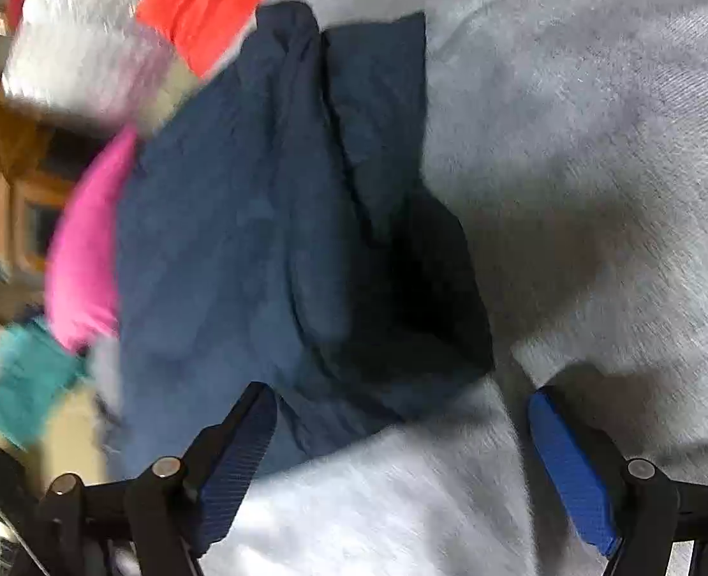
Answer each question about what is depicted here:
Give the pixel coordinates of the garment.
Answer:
(239, 228)

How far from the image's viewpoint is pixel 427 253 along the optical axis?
0.492 ft

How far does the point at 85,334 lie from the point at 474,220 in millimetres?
832

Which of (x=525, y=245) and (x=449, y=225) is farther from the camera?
(x=449, y=225)

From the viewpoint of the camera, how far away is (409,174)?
0.551ft

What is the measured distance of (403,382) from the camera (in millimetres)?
132

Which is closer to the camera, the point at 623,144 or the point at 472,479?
the point at 623,144

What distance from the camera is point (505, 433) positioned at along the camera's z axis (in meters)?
0.117

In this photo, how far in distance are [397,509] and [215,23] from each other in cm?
83.4

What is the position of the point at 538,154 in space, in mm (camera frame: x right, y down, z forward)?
(67, -49, 127)

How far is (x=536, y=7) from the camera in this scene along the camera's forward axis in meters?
0.138

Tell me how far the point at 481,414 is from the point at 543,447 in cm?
3.2

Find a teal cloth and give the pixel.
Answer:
(29, 387)

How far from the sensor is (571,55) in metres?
0.119

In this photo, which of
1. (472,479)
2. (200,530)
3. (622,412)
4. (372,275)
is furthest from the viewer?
(372,275)

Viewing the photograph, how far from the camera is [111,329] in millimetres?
635

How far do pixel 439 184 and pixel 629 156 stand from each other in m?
0.084

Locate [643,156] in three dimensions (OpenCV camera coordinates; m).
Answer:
(0.089, -0.041, 0.093)

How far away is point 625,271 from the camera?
0.096 meters
